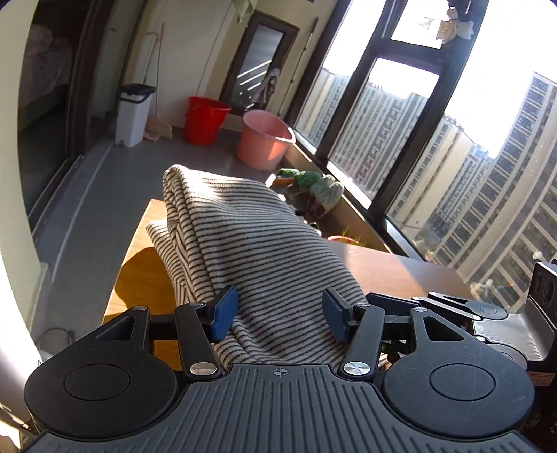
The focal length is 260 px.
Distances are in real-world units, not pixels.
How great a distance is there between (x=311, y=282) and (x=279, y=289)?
25 mm

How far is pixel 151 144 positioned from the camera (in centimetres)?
158.5

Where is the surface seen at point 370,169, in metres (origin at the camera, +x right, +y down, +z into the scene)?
(0.562, -0.366, 1.503)

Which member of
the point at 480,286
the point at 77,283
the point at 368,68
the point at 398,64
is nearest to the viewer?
the point at 77,283

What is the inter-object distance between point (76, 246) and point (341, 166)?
1637mm

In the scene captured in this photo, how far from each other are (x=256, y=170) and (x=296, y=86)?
38.96 inches

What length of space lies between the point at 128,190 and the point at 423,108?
61.24 inches

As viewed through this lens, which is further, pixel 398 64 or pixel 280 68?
pixel 280 68

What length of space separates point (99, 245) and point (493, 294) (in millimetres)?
1597

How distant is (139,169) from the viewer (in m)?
1.301

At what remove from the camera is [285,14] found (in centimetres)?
166.7

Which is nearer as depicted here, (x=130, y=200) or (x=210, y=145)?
(x=130, y=200)

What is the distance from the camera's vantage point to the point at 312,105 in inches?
83.43

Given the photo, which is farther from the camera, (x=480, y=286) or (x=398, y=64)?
(x=398, y=64)

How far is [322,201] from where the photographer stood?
60.83 inches

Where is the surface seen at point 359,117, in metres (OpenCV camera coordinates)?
(0.545, -0.757, 1.592)

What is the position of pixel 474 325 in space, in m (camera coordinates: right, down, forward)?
(0.149, 0.074, 0.147)

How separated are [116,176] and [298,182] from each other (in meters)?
1.109

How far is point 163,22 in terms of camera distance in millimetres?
1327

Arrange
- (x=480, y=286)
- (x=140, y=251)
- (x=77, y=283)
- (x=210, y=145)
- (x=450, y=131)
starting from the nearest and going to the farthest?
1. (x=140, y=251)
2. (x=77, y=283)
3. (x=480, y=286)
4. (x=450, y=131)
5. (x=210, y=145)

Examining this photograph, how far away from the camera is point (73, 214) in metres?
0.818

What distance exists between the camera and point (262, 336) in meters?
0.134

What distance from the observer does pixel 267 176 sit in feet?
6.138
